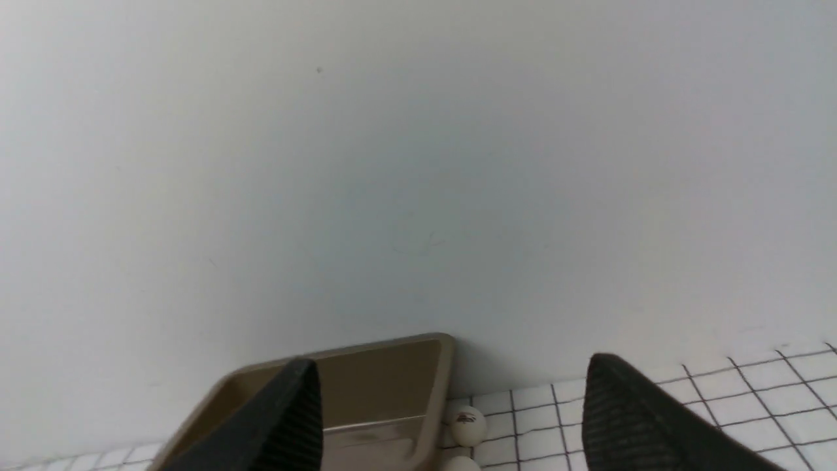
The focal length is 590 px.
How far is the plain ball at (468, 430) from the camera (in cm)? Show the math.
Physical span ≈ 4.0 cm
Endpoints: (468, 406), (468, 446)
Apparent span = 446 - 406 = 40 px
Depth = focal length · physical span / apparent span = 590 · 4.0 / 40 = 59.0 cm
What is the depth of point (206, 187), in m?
0.644
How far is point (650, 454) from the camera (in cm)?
8.7
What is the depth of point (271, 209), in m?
0.645
